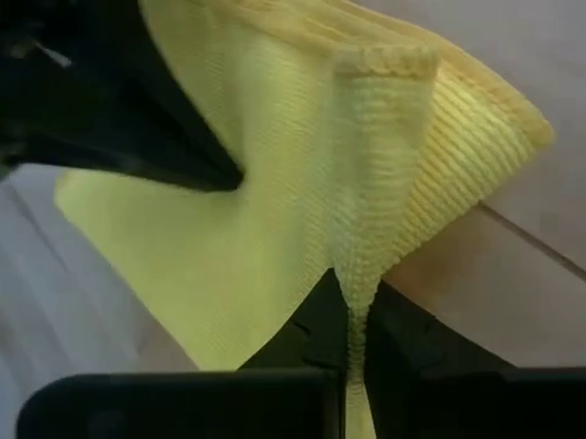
the point at (x=97, y=157) vs the point at (x=263, y=123) farther:
the point at (x=263, y=123)
the point at (x=198, y=223)-the point at (x=40, y=71) closer to camera:
the point at (x=40, y=71)
camera depth of the point at (x=430, y=295):
5.2 in
depth reading for the point at (x=436, y=177):
3.9 in
Distance (the point at (x=97, y=157), the point at (x=430, y=295)):
4.8 in
sensor-to-point at (x=524, y=388) distance:
1.4 in
